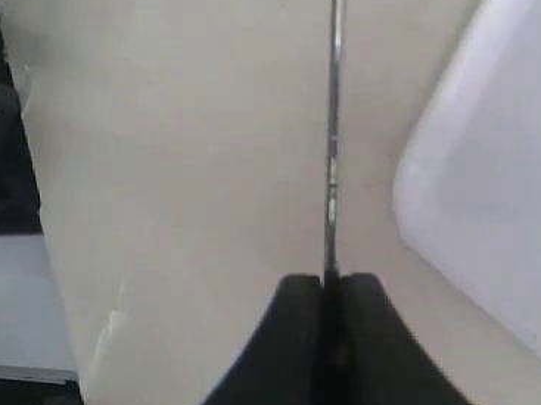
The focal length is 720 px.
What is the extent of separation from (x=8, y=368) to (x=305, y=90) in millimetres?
1042

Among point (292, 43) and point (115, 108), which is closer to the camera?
point (292, 43)

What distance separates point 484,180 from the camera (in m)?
0.278

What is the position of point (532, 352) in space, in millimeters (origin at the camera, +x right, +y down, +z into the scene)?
(88, 50, 245)

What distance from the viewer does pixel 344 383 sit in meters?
0.098

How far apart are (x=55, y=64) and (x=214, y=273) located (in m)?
0.596

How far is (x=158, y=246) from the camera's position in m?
0.518

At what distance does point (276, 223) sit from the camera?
15.75 inches

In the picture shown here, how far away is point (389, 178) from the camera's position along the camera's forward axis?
0.329 m

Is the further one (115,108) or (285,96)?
(115,108)

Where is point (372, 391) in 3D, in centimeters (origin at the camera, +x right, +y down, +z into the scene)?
(1.2, 2.1, 8.4)

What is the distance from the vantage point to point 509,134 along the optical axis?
27.3 centimetres

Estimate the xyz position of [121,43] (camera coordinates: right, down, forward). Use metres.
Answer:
(-0.150, -0.161, 0.736)

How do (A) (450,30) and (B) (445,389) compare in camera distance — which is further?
(A) (450,30)

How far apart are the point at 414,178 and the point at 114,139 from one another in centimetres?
41.9

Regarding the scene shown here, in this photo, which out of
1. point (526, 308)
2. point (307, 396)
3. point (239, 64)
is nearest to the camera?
point (307, 396)

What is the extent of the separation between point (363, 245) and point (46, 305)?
103.4cm

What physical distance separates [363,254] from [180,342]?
0.164 metres

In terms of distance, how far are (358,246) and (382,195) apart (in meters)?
0.026

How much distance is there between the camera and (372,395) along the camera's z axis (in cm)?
8.3

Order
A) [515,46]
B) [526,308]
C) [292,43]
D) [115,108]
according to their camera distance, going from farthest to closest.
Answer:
[115,108]
[292,43]
[515,46]
[526,308]

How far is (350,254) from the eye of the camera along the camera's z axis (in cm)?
34.0

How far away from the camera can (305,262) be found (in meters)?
0.367
